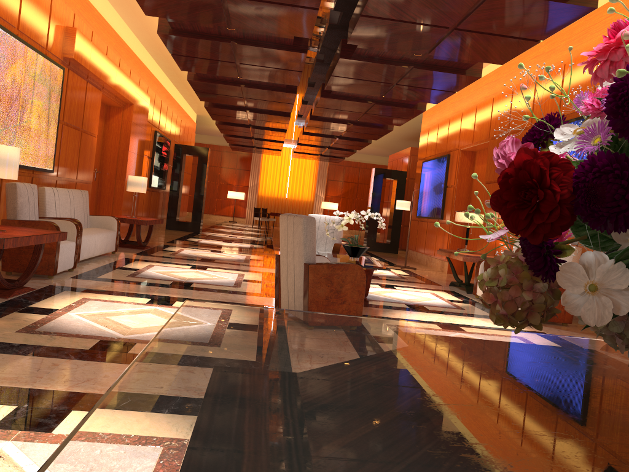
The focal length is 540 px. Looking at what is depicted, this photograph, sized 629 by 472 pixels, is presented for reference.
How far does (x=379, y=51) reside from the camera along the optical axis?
7796mm

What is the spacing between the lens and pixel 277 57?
833cm

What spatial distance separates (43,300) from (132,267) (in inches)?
102

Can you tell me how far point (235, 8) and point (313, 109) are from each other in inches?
247

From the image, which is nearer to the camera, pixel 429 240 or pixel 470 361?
pixel 470 361

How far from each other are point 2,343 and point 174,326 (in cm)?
278

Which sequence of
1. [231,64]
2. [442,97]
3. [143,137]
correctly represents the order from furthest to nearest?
[143,137]
[442,97]
[231,64]

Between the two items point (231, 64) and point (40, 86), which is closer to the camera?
point (40, 86)

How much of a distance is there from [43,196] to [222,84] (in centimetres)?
485

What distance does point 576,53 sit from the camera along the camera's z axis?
289 inches

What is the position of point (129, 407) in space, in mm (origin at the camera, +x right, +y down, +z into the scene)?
(-230, 239, 675)

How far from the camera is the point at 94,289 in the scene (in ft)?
17.7

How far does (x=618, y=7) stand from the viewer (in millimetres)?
6522

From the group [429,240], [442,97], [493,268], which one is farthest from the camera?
[429,240]

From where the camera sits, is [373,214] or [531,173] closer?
[531,173]

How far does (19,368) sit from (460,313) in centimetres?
481

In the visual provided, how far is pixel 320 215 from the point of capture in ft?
26.7

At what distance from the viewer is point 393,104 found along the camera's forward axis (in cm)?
1100

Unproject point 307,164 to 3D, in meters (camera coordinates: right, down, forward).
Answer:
(-0.36, -2.53, 27.62)

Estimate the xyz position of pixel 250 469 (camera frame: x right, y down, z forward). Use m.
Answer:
(-0.06, 0.26, 0.55)

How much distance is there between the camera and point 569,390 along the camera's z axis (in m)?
0.97

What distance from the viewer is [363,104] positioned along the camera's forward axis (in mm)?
11138

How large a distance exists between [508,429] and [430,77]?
8248 millimetres
